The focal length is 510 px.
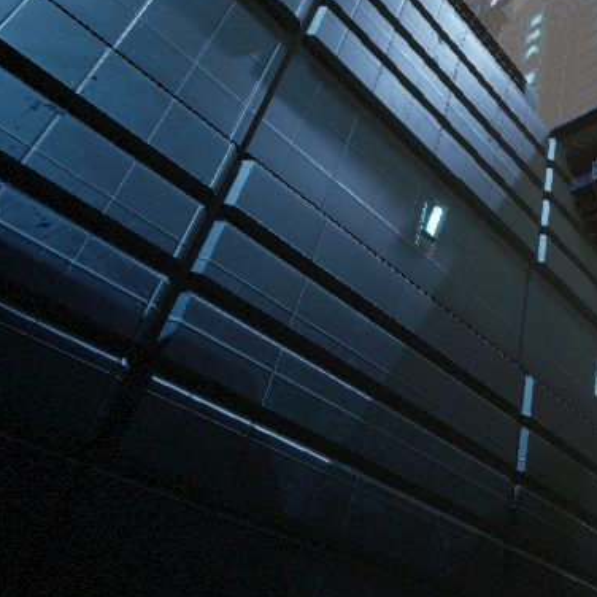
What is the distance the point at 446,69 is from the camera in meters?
9.17

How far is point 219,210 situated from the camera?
19.3ft

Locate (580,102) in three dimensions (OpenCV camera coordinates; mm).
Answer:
(30267, -20849, 53260)

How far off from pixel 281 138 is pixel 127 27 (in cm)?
210

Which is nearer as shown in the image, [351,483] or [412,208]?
[351,483]

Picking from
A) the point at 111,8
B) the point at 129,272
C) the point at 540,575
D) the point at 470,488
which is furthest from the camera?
the point at 540,575

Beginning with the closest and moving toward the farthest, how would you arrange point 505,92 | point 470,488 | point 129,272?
point 129,272 → point 470,488 → point 505,92

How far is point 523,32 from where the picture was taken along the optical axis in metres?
65.3

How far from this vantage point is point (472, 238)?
8791 millimetres

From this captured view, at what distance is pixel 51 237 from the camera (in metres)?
4.56

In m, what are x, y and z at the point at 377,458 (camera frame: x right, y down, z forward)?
(0.97, 1.96, 6.10)

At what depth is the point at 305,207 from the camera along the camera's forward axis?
6.38 metres

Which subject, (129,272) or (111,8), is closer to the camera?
(129,272)

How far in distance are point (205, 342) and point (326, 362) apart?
164 centimetres

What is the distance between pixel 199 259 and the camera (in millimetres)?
5421

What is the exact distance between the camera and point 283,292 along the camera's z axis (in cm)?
587

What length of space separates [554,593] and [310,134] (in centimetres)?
781

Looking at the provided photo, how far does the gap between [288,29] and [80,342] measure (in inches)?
206

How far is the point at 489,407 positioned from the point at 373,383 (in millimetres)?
2420

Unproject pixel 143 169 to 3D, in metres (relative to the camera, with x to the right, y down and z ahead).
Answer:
(-1.54, -1.28, 5.22)

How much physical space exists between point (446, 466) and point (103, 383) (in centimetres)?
463

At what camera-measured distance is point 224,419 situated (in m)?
5.08

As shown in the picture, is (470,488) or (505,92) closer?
(470,488)
